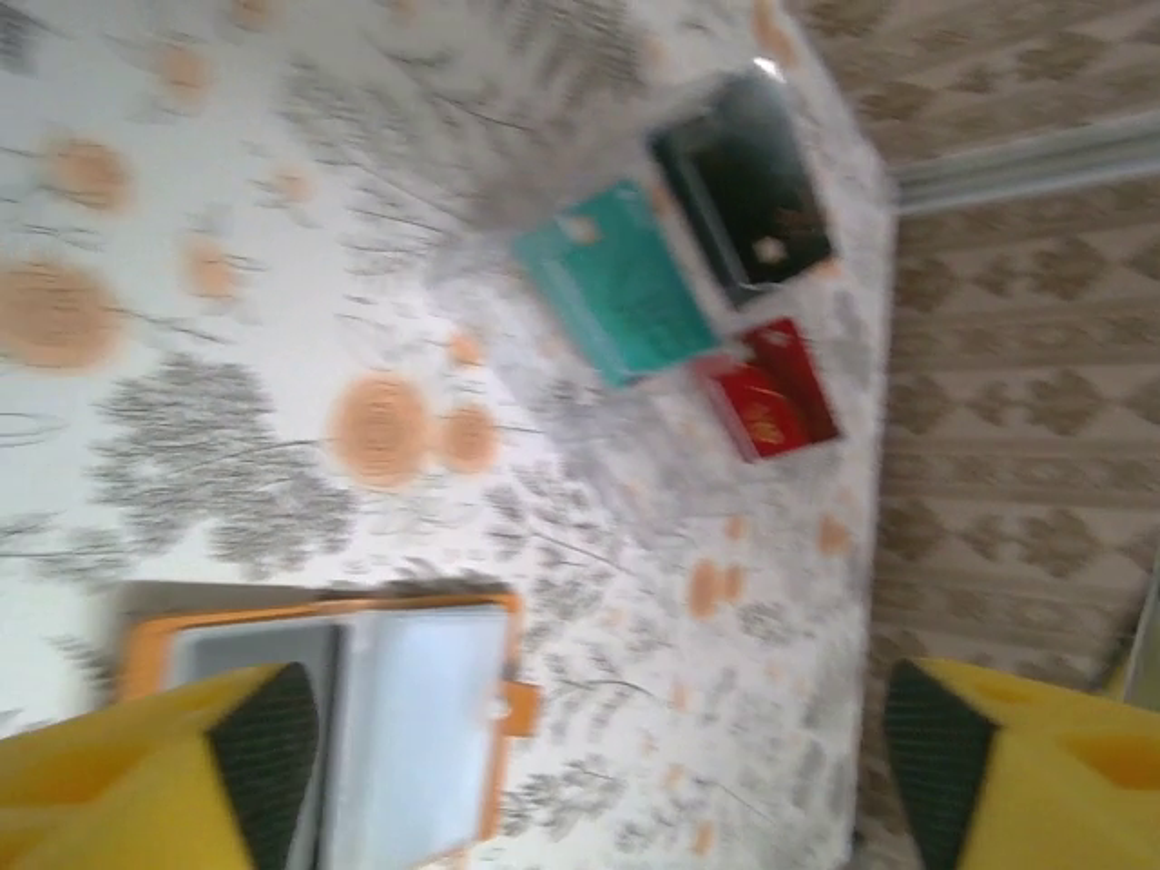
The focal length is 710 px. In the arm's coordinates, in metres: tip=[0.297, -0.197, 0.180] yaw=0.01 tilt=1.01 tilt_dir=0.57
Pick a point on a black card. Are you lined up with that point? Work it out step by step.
Black card: at (744, 182)
Where the gripper would land, going straight down: (120, 572)
Gap right in the image ~ 0.191 m
Gap up in the image ~ 0.139 m
Image right, in the arm's axes = (cos(yaw), sin(yaw)) = (cos(0.01), sin(0.01)) = (1.000, 0.010)
Image up, in the arm's axes = (-sin(yaw), cos(yaw)) = (-0.010, 1.000)
Move = gap right * image right + gap up * image up = 0.191 * (1.000, 0.010) + 0.139 * (-0.010, 1.000) = (0.190, 0.141) m
Goal = tip + move = (0.297, -0.197) + (0.190, 0.141) = (0.487, -0.056) m
Length of the move = sqrt(0.190**2 + 0.141**2) = 0.237 m
Lined up (within 0.02 m)? 0.237 >= 0.02, so no
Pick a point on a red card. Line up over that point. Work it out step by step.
Red card: at (769, 390)
Where the gripper would land, going straight down: (120, 572)
Gap right in the image ~ 0.254 m
Gap up in the image ~ 0.058 m
Image right, in the arm's axes = (cos(yaw), sin(yaw)) = (cos(0.01), sin(0.01)) = (1.000, 0.010)
Image up, in the arm's axes = (-sin(yaw), cos(yaw)) = (-0.010, 1.000)
Move = gap right * image right + gap up * image up = 0.254 * (1.000, 0.010) + 0.058 * (-0.010, 1.000) = (0.253, 0.061) m
Goal = tip + move = (0.297, -0.197) + (0.253, 0.061) = (0.550, -0.136) m
Length of the move = sqrt(0.253**2 + 0.061**2) = 0.260 m
Lined up already (within 0.02 m)? 0.260 >= 0.02, so no
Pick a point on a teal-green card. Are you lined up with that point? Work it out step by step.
Teal-green card: at (615, 280)
Where the gripper would land, going straight down: (120, 572)
Gap right in the image ~ 0.161 m
Gap up in the image ~ 0.100 m
Image right, in the arm's axes = (cos(yaw), sin(yaw)) = (cos(0.01), sin(0.01)) = (1.000, 0.010)
Image up, in the arm's axes = (-sin(yaw), cos(yaw)) = (-0.010, 1.000)
Move = gap right * image right + gap up * image up = 0.161 * (1.000, 0.010) + 0.100 * (-0.010, 1.000) = (0.160, 0.102) m
Goal = tip + move = (0.297, -0.197) + (0.160, 0.102) = (0.457, -0.095) m
Length of the move = sqrt(0.160**2 + 0.102**2) = 0.190 m
Lined up (within 0.02 m)? 0.190 >= 0.02, so no
